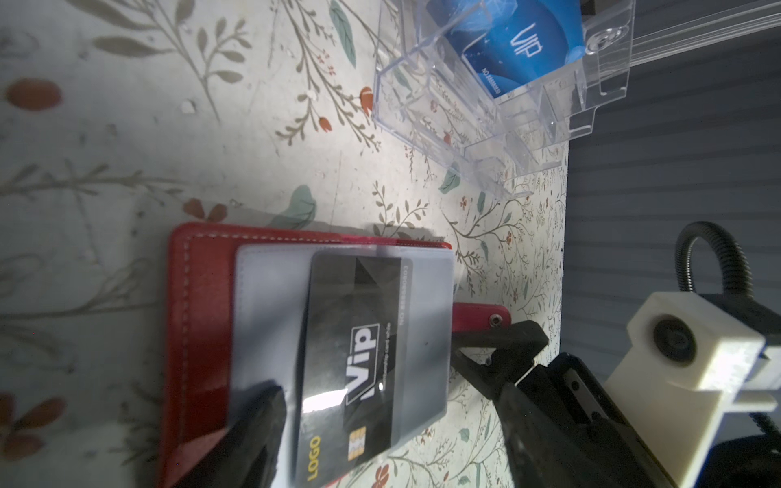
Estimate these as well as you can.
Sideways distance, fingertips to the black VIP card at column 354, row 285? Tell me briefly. Estimate: 1.4 centimetres left.
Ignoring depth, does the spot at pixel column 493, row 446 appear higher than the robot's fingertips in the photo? No.
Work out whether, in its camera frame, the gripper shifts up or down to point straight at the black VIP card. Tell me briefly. Up, in its own frame.
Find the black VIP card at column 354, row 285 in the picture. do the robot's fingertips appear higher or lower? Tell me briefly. The robot's fingertips are lower in the picture.
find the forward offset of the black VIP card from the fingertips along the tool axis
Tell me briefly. Estimated 2.7 centimetres.
